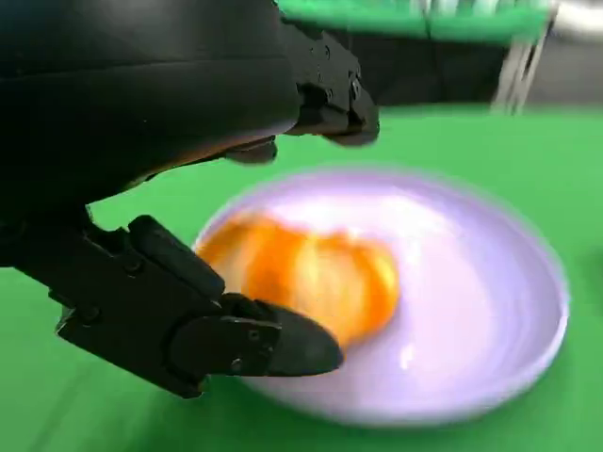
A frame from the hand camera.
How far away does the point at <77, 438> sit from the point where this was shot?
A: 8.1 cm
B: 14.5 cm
B
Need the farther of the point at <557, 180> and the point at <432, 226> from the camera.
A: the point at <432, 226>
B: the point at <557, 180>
B
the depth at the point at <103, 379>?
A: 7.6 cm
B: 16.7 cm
B
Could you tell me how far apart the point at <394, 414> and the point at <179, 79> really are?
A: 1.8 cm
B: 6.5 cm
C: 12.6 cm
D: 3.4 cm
C
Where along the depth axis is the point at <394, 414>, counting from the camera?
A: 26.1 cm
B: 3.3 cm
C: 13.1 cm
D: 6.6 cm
C
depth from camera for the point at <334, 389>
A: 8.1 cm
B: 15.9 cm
B
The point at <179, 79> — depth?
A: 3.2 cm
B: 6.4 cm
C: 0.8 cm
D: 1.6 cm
B
